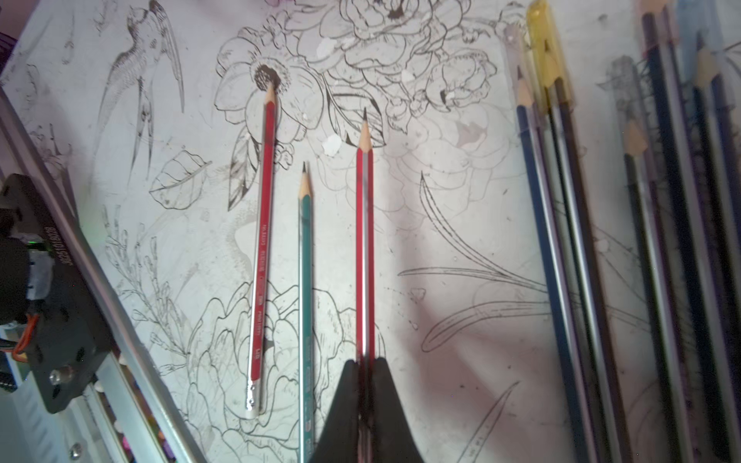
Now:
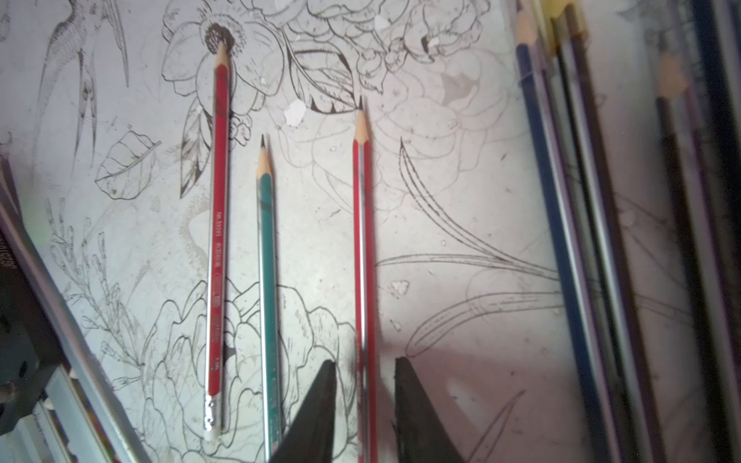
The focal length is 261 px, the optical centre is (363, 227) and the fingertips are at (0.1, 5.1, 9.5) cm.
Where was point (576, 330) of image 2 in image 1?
[560, 334]
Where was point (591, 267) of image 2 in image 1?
[572, 283]
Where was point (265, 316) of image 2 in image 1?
[303, 314]
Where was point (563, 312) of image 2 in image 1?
[550, 318]
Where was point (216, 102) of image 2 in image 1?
[264, 131]
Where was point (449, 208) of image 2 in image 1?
[460, 231]
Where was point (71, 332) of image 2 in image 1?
[122, 323]
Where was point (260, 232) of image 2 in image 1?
[300, 243]
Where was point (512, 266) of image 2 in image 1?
[511, 280]
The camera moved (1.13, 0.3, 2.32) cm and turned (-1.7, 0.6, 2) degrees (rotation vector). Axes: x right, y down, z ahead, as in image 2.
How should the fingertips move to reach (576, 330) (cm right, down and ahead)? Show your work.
In image 1: (560, 334)
Lens distortion: small
Without the rotation = (560, 334) rotated by (1.7, -0.6, -2) degrees = (557, 318)
Disparity in x = 557 - 576 = -19 px
Pixels from centre = 557 - 363 = 194 px
Depth = (focal length * move right - pixels from centre * move ahead) / disparity = (261 * 1.13 - 194 * 2.32) / (-19) = (294.93 - 450.08) / (-19) = -155.15 / (-19) = 8.2 cm
Right of the camera ≈ 6.7 cm
Down from the camera ≈ 3.0 cm
Offset = (right, down, depth) - fingertips = (6.7, 3.0, 8.2) - (0.1, 5.1, 9.5) = (6.6, -2.1, -1.3) cm
If I closed now, would that point be between the fingertips? no
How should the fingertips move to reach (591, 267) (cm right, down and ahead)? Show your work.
In image 1: (572, 283)
Lens distortion: small
Without the rotation = (572, 283) rotated by (1.7, -0.6, -2) degrees = (568, 267)
Disparity in x = 568 - 591 = -23 px
Pixels from centre = 568 - 363 = 205 px
Depth = (focal length * move right - pixels from centre * move ahead) / disparity = (261 * 1.13 - 205 * 2.32) / (-23) = (294.93 - 475.6) / (-23) = -180.67 / (-23) = 7.9 cm
Right of the camera = (x - centre x) * depth / focal length = (591 - 363) * 7.9 / 261 = 6.9 cm
Down from the camera = (y - centre y) * depth / focal length = (267 - 227) * 7.9 / 261 = 1.2 cm
Offset = (right, down, depth) - fingertips = (6.9, 1.2, 7.9) - (0.1, 5.1, 9.5) = (6.8, -3.9, -1.6) cm
If I closed now, would that point be between the fingertips? no
